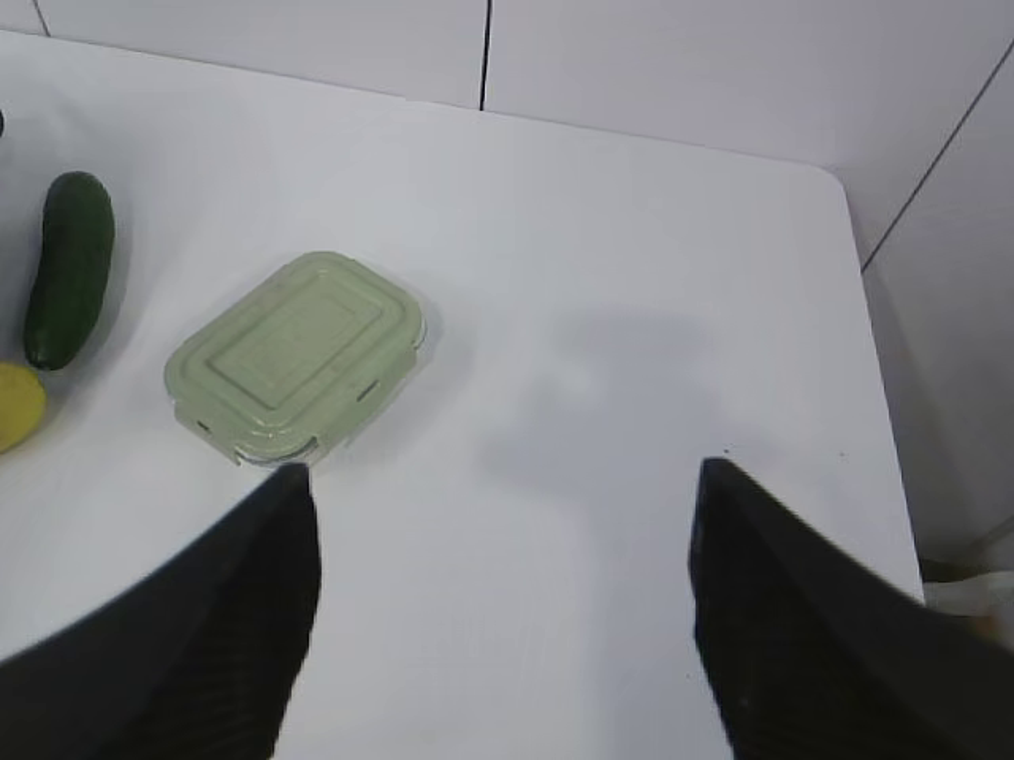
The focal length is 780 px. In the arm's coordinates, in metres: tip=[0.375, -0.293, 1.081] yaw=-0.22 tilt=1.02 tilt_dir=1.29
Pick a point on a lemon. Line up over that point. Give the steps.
Lemon: pixel (22, 396)
Spot straight below the gripper: below the picture
Gap right in the picture ≈ -0.237 m
Gap up in the picture ≈ 0.188 m
Picture right, in the arm's axes = (cos(yaw), sin(yaw)) = (cos(-0.22), sin(-0.22)) = (0.976, -0.218)
Picture up, in the arm's axes = (-sin(yaw), cos(yaw)) = (0.218, 0.976)
Move = gap right × picture right + gap up × picture up = -0.237 × (0.976, -0.218) + 0.188 × (0.218, 0.976) = (-0.190, 0.235) m
New position = tip + move = (0.375, -0.293) + (-0.190, 0.235) = (0.185, -0.058) m
Distance to move = √((-0.190)² + 0.235²) = 0.302 m
Lined up before moving (within 0.02 m)? 0.302 ≥ 0.02, so no
